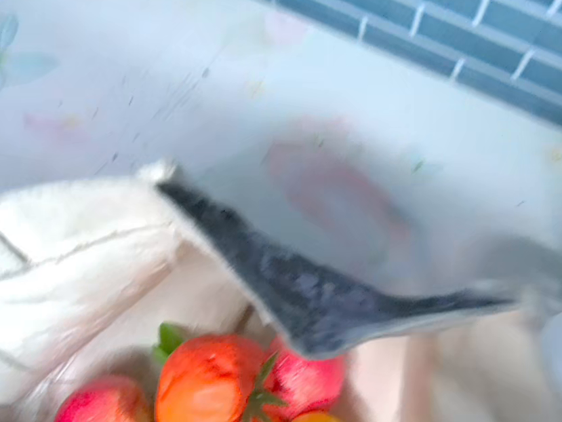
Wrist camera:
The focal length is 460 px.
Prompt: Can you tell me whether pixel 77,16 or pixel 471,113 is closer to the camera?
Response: Should be pixel 471,113.

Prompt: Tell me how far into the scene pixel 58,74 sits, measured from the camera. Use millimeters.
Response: Maybe 550 millimetres.

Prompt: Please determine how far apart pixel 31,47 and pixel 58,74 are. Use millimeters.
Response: Best guess: 54 millimetres.

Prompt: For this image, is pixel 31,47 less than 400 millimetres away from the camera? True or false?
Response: false

